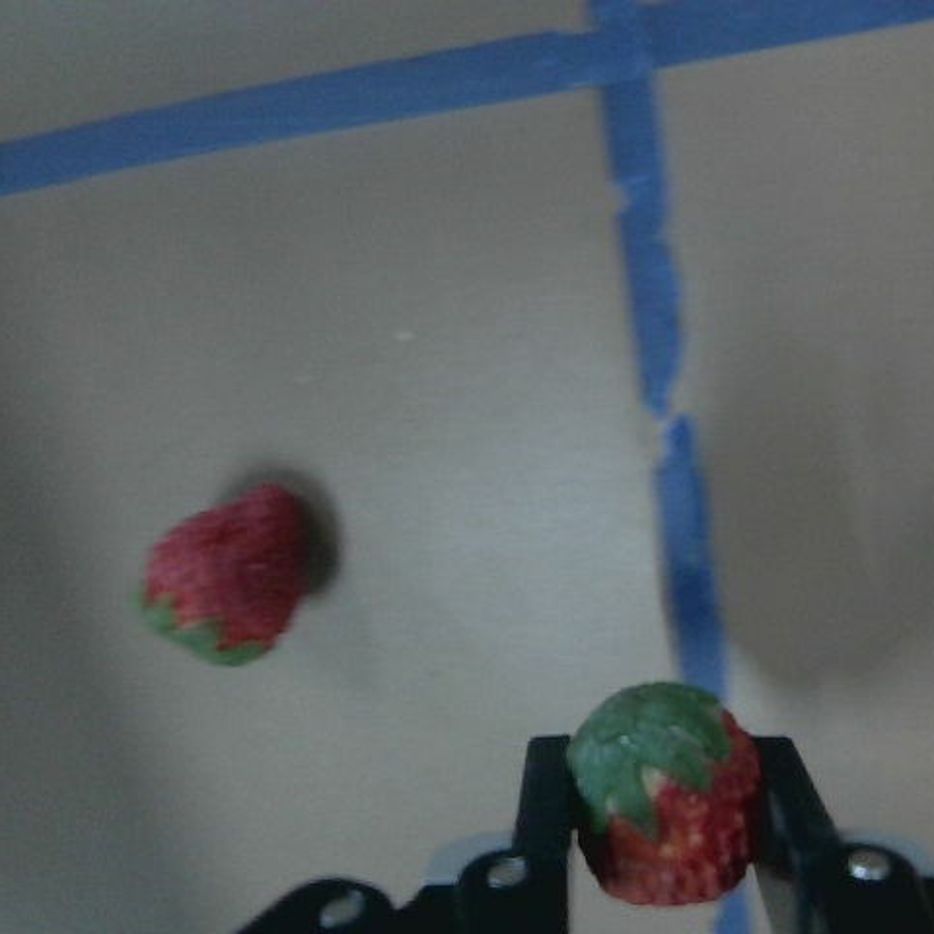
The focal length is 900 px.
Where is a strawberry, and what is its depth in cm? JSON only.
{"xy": [660, 759], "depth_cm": 13.0}
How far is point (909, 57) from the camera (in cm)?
13.8
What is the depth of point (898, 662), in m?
0.168
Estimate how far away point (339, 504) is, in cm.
19.0
